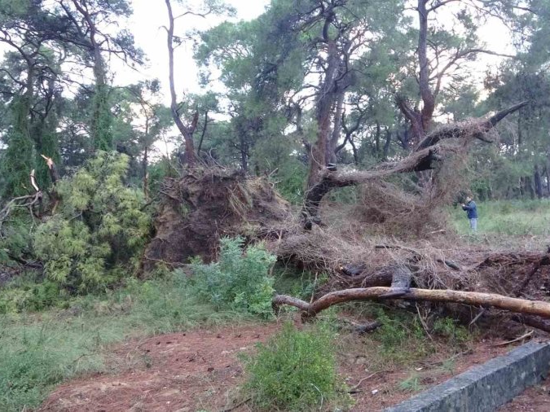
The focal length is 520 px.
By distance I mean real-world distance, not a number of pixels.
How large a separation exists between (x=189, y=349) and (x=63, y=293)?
410 centimetres

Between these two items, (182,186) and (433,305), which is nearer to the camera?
(433,305)

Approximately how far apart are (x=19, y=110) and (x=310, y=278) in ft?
77.1

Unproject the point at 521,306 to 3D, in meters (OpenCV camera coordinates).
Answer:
(2.18, 0.89, 4.54)

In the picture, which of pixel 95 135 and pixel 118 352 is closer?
pixel 118 352

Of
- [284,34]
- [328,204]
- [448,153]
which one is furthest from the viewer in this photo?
[284,34]

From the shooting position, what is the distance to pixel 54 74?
27303 mm

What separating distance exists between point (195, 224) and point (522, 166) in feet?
73.2

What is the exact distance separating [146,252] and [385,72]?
530 inches

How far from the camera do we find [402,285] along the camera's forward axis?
18.3 ft

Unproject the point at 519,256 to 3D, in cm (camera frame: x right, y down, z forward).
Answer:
(278, 57, 586)

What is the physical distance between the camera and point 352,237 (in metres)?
8.98

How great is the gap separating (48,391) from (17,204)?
7.28 metres

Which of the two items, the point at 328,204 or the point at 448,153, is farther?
the point at 328,204

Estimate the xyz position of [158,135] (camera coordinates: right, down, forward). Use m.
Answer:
(-7.64, -4.63, 34.58)

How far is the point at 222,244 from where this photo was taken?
840 cm

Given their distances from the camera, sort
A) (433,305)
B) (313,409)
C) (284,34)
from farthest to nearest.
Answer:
1. (284,34)
2. (433,305)
3. (313,409)

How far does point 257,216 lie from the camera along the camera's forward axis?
10.3 metres

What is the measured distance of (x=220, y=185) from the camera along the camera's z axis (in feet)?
33.5

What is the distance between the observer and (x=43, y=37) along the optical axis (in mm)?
23293

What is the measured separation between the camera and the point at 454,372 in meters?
4.51

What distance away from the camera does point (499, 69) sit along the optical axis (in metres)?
21.5

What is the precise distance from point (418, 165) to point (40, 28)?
19597 millimetres
